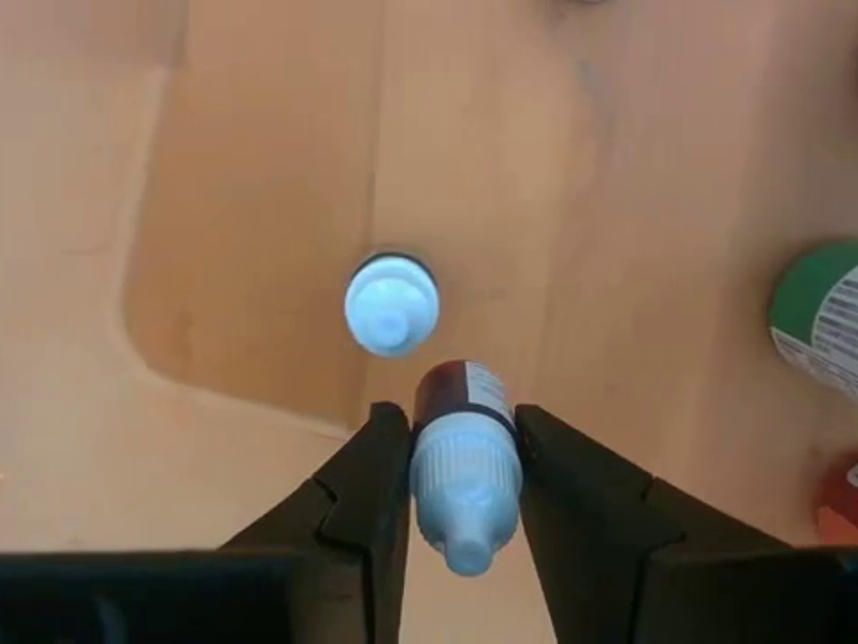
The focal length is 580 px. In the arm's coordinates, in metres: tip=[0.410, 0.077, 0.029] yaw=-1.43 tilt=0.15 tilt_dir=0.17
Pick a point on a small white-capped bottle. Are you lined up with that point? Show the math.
Small white-capped bottle: at (462, 469)
Going straight down, the gripper lands at: (461, 423)
Offset right in the picture ≈ -0.002 m
Offset up in the picture ≈ 0.002 m
Picture right, in the arm's axes = (cos(yaw), sin(yaw)) = (cos(-1.43), sin(-1.43)) = (0.140, -0.990)
Picture up, in the arm's axes = (-sin(yaw), cos(yaw)) = (0.990, 0.140)
Move = offset right × picture right + offset up × picture up = -0.002 × (0.140, -0.990) + 0.002 × (0.990, 0.140) = (0.002, 0.002) m
New position = tip + move = (0.410, 0.077) + (0.002, 0.002) = (0.412, 0.079) m
Length of the move = √(0.002² + 0.002²) = 0.003 m
Lined up (within 0.02 m)? 0.003 < 0.02, so yes
